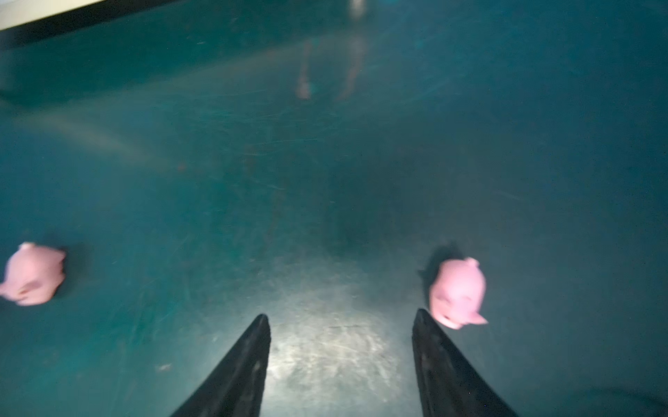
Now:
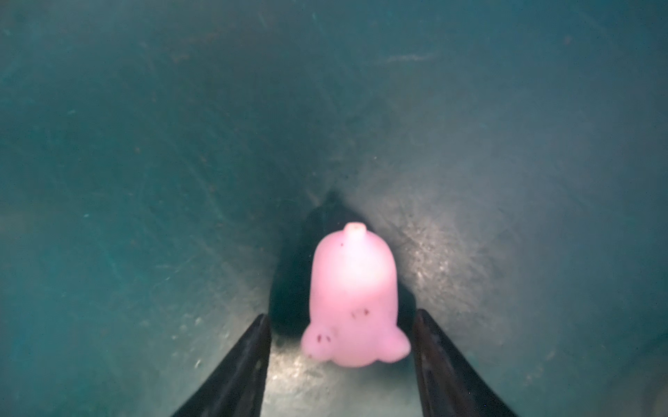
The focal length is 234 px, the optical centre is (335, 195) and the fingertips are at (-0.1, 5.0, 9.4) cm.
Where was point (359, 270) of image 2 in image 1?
[468, 281]
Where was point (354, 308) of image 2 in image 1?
[463, 294]
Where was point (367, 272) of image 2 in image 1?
[474, 282]
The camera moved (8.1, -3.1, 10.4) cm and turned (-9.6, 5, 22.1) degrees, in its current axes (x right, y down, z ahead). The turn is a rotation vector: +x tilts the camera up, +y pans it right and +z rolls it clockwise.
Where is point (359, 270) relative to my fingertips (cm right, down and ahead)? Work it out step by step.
Same point in image 1: (468, 281)
Lens distortion: small
Corrected for the turn = (468, 281) rotated by (9.6, -5, -22.1) degrees = (453, 189)
Shift in x = 453 - 359 = 94 px
Pixels from centre = 453 - 335 = 118 px
Depth = (focal length * move right - pixels from centre * move ahead) / shift = (234 * 8.1 - 118 * 10.4) / 94 = (1895.4 - 1227.2) / 94 = 668.2 / 94 = 7.1 cm
Right of the camera = (x - centre x) * depth / focal length = (359 - 335) * 7.1 / 234 = 0.7 cm
Down from the camera = (y - centre y) * depth / focal length = (270 - 195) * 7.1 / 234 = 2.3 cm
Offset = (right, down, depth) - fingertips = (0.7, 2.3, 7.1) - (-0.1, 5.0, 9.4) = (0.8, -2.7, -2.3) cm
Between the fingers? no
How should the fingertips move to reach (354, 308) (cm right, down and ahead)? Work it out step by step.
Same point in image 1: (463, 294)
Lens distortion: small
Corrected for the turn = (463, 294) rotated by (9.6, -5, -22.1) degrees = (452, 202)
Shift in y = 202 - 308 = -106 px
Pixels from centre = 202 - 195 = 7 px
Depth = (focal length * move down - pixels from centre * move ahead) / shift = (234 * (-3.1) - 7 * 10.4) / (-106) = (-725.4 - 72.8) / (-106) = -798.2 / (-106) = 7.5 cm
Right of the camera ≈ 0.6 cm
Down from the camera ≈ 3.4 cm
Offset = (right, down, depth) - fingertips = (0.6, 3.4, 7.5) - (-0.1, 5.0, 9.4) = (0.7, -1.6, -1.9) cm
Between the fingers? no
